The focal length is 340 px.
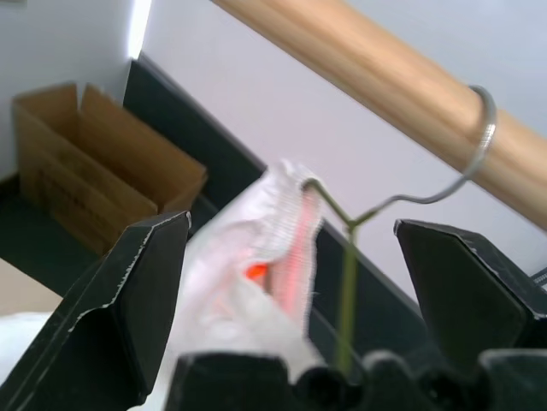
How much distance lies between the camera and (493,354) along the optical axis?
5.0cm

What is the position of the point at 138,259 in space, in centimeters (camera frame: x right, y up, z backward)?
(-2.7, -1.2, -6.7)

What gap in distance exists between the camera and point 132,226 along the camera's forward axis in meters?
0.079

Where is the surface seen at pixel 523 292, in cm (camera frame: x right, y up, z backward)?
(4.7, -1.7, -6.2)

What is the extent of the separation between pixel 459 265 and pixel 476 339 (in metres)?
0.015

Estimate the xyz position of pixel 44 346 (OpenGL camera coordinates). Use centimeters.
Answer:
(-3.7, -2.3, -5.3)

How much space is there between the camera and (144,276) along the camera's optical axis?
2.70 inches

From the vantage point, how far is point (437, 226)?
0.289 feet

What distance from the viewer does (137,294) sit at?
0.065m

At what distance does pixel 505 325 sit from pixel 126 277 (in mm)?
72

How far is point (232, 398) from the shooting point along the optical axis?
0.143 ft

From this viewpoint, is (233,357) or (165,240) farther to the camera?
(165,240)

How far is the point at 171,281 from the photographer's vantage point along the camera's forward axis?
0.288 feet

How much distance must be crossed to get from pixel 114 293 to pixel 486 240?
7.9 centimetres

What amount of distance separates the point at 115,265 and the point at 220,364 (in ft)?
0.103

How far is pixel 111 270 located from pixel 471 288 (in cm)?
7.4

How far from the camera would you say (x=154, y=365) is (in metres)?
0.073

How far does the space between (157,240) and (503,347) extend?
74 mm

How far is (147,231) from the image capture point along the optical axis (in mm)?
76

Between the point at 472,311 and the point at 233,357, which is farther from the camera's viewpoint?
the point at 472,311
